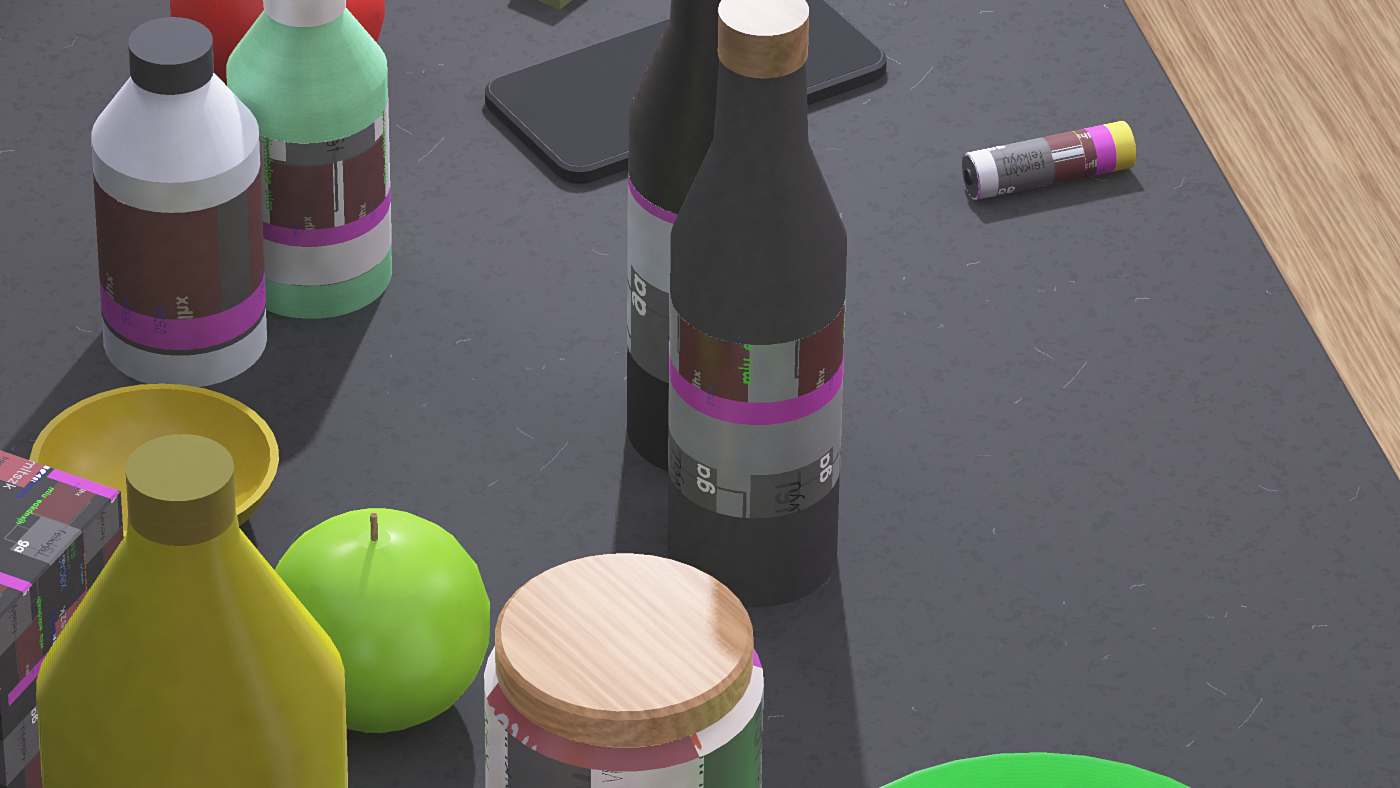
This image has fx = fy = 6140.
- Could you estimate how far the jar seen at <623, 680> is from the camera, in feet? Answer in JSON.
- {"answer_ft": 6.3}
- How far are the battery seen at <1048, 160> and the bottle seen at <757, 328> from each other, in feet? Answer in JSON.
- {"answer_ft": 1.0}
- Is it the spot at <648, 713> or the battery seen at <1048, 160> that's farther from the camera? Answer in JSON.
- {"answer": "battery seen at <1048, 160>"}
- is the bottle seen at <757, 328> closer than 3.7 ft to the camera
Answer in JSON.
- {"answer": false}
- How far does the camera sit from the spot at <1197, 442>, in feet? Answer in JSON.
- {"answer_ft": 7.3}
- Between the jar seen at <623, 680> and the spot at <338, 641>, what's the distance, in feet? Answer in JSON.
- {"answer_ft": 0.5}
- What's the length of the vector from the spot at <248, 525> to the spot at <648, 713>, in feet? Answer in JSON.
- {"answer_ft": 1.0}
